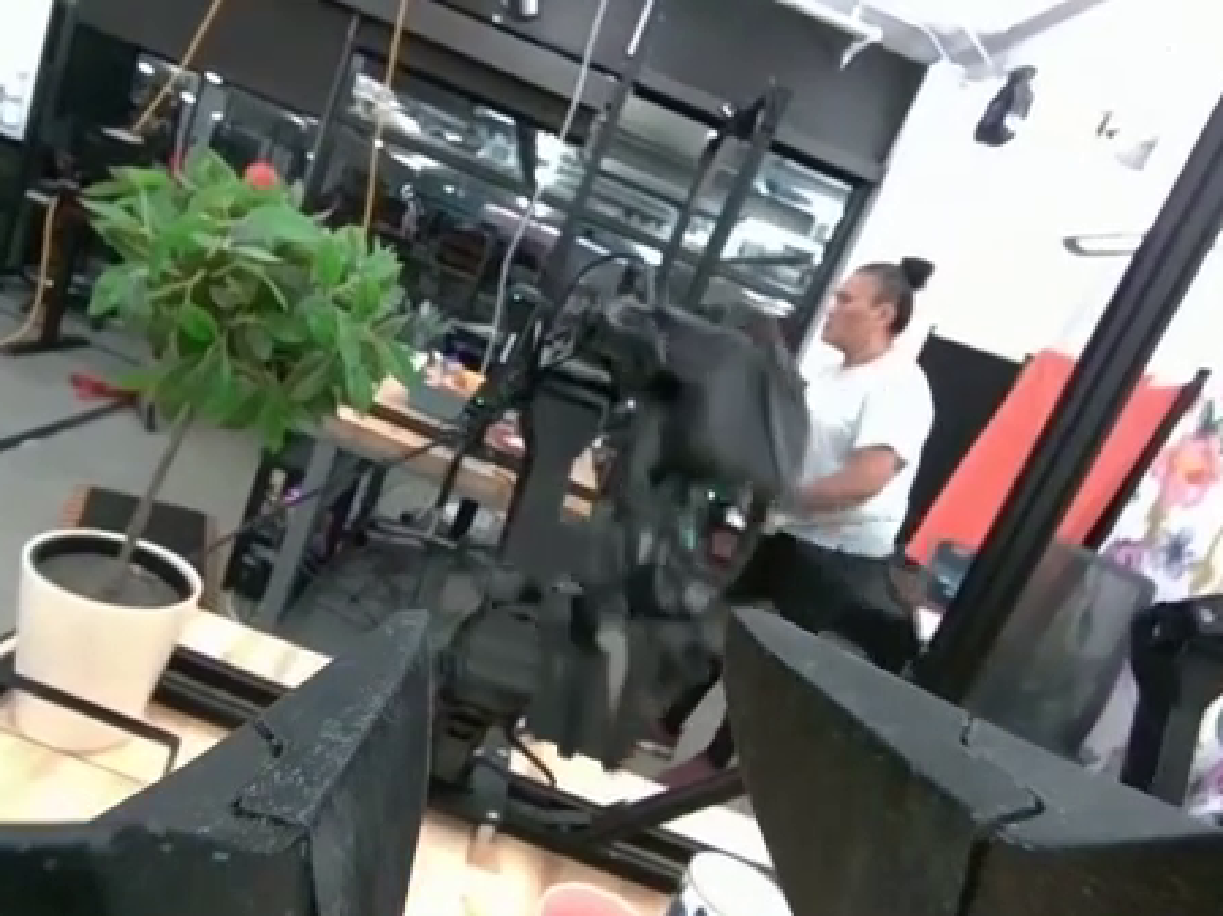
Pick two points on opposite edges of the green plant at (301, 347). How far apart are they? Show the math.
Real size: about 18.4 cm
Edge pixels: (144, 367), (408, 335)
Size in pixels = sqrt((408 - 144)^2 + (367 - 335)^2) = 266 px
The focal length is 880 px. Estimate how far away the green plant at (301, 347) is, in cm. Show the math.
Distance = focal length * real size / size in pixels = 880 * 18.4 / 266 = 60.9 cm
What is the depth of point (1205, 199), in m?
0.637
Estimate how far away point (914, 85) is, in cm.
481.4
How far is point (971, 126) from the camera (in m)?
4.571
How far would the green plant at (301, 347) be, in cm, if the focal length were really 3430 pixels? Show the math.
Distance = focal length * real size / size in pixels = 3430 * 18.4 / 266 = 237.3 cm
